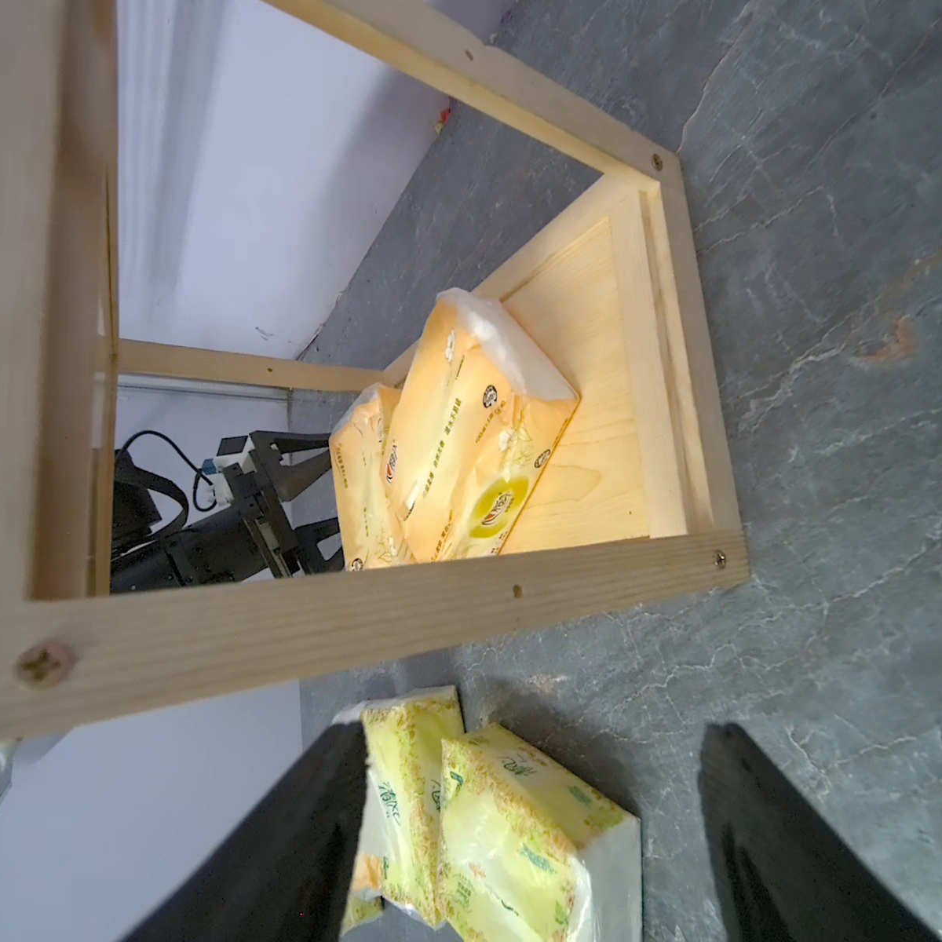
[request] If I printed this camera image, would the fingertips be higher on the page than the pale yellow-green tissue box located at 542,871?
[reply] Yes.
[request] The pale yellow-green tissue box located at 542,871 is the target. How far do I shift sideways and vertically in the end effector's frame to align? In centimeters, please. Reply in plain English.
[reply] The sideways and vertical offset from the gripper's axis to the pale yellow-green tissue box located at 542,871 is 0.3 centimeters to the right and 18.3 centimeters down.
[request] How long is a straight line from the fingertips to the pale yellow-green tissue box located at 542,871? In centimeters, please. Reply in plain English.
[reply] The fingertips are 20.0 centimeters from the pale yellow-green tissue box located at 542,871.
